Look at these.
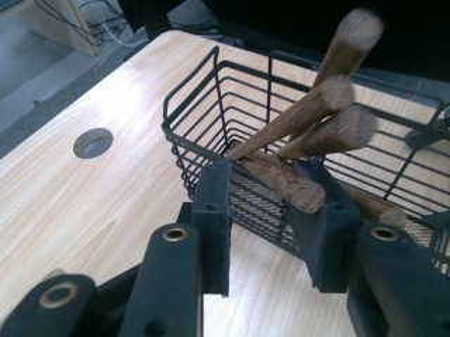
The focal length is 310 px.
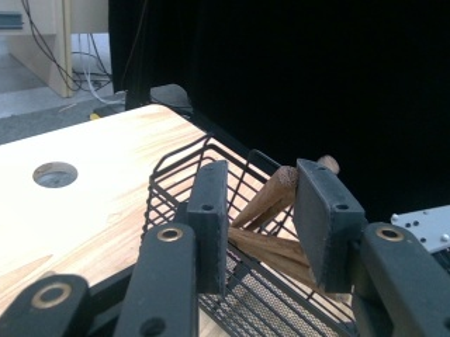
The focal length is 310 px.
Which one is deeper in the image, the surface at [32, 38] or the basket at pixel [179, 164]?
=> The surface at [32, 38].
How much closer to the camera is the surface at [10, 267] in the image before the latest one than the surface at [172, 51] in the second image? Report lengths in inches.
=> 47.4 inches.
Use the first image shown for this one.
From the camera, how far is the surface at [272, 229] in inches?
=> Roughly 9.8 inches.
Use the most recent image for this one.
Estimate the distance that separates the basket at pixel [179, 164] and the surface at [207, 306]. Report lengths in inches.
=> Roughly 5.4 inches.
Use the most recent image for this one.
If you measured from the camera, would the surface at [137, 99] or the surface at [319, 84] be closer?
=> The surface at [319, 84].
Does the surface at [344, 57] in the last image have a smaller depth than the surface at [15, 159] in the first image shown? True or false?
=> False.
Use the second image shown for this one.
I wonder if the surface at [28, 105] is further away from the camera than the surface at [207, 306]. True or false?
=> True.
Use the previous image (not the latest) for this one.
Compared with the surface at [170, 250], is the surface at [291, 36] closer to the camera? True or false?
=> False.
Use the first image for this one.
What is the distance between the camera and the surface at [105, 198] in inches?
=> Roughly 13.1 inches.
